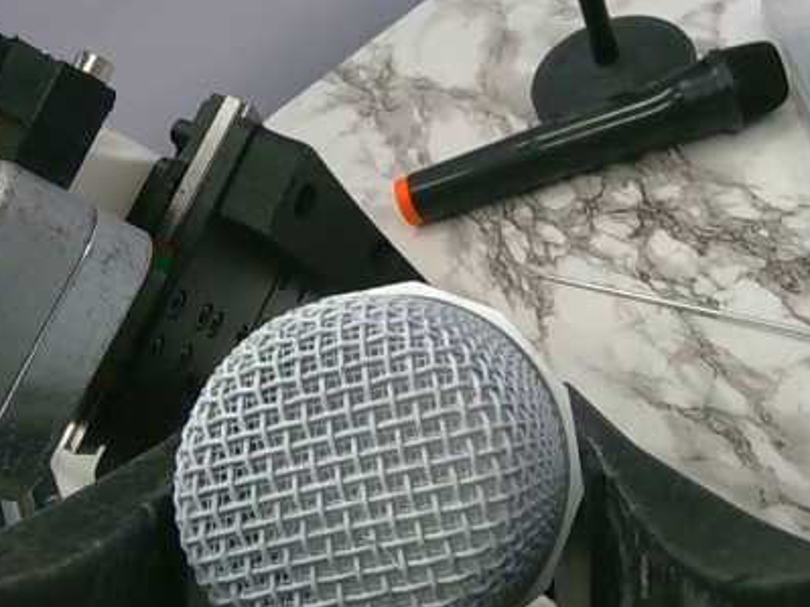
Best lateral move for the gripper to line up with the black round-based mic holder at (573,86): right.
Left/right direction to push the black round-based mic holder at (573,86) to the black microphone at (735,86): right.
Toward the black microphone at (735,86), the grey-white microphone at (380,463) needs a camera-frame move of 17.0 cm right, 13.8 cm up and 35.2 cm forward.
